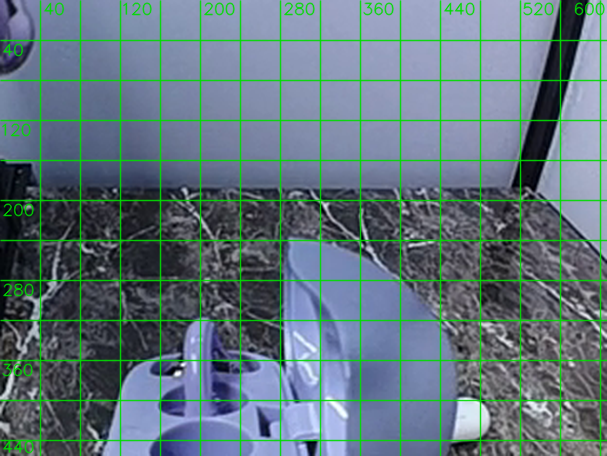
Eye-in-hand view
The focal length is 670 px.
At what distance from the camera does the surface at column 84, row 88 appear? about 0.751 m
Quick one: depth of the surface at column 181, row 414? about 0.097 m
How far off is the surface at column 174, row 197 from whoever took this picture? about 0.777 m
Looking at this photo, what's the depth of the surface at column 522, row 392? about 0.584 m
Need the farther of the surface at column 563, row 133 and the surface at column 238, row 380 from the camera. the surface at column 563, row 133
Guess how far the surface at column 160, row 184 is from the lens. about 0.849 m
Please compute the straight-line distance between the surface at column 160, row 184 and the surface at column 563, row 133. about 0.584 m
